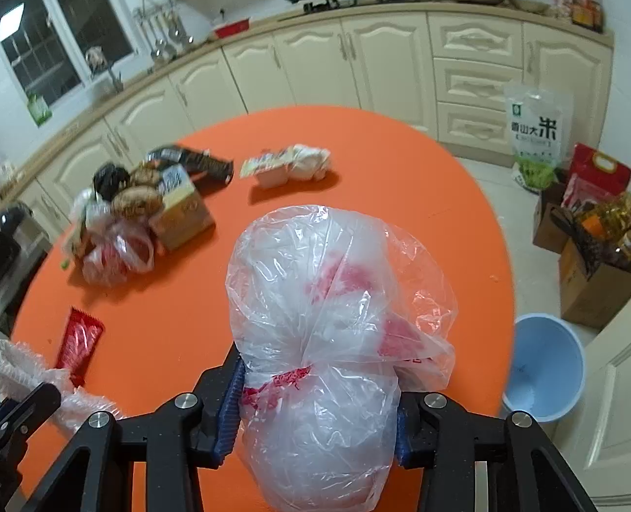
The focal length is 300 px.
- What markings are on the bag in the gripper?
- Red or pink printing
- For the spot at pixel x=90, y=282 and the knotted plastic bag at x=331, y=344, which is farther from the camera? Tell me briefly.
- The spot at pixel x=90, y=282 is the more distant one.
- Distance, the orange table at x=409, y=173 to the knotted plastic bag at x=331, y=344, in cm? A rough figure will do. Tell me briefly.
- That's roughly 18 cm.
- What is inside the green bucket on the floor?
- The bucket is light blue, and it looks empty.
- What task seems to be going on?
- A two-jawed gripper is handling a clear plastic bag over a table.
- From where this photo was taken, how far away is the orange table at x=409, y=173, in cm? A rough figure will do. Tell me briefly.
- Its depth is about 23 cm.
